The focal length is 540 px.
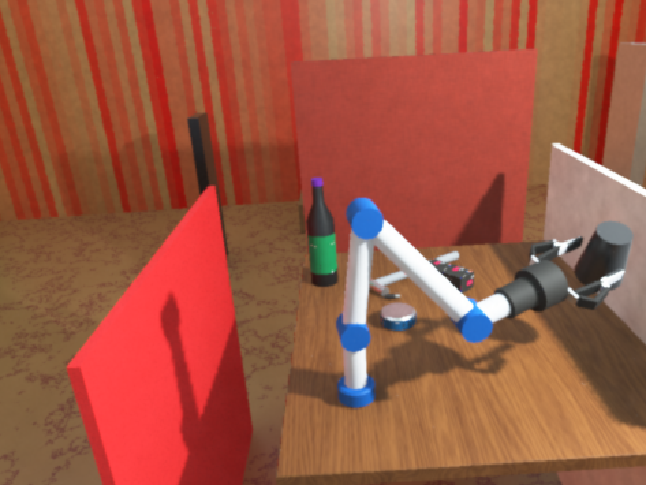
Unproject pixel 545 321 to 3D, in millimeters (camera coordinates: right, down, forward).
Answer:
(529, 188, 1244)

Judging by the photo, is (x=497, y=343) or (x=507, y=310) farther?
(x=497, y=343)

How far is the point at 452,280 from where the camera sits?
1.407 metres

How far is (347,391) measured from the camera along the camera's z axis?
1.009 m

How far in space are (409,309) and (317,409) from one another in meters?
0.372

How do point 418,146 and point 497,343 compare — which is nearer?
point 497,343

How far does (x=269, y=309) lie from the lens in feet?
9.437

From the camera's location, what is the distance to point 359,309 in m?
0.951

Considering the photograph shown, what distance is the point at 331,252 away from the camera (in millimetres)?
1474

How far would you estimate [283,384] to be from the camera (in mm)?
2255

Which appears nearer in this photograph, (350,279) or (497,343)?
(350,279)

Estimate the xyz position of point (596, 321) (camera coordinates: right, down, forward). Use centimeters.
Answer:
(64.3, 18.7, 122.6)

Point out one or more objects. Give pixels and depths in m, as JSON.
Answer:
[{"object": "cup", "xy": [605, 253], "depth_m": 0.962}, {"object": "bottle", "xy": [321, 239], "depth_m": 1.451}, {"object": "can", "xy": [398, 317], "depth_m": 1.248}]

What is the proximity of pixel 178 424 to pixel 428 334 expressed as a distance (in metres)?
0.593

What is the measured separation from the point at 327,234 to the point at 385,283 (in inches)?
8.32

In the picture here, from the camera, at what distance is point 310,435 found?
958 mm

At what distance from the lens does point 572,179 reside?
1456mm

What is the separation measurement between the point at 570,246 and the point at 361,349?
0.453 m
